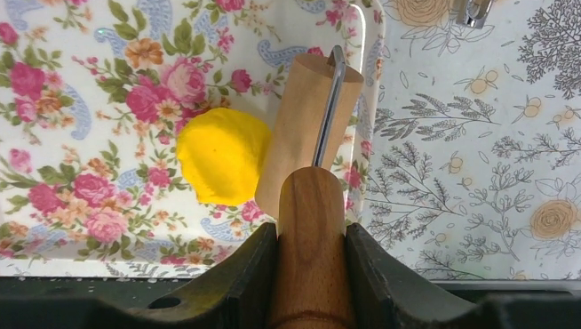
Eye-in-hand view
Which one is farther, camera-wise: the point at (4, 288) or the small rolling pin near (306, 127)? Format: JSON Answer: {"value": "point at (4, 288)"}
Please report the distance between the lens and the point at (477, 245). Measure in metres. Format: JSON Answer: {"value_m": 0.325}
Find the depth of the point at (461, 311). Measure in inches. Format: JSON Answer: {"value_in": 2.5}
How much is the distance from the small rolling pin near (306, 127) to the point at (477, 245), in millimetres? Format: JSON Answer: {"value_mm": 216}
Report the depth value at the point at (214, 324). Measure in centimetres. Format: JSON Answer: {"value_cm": 6.4}
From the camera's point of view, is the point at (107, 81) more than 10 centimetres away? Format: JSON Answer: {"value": true}
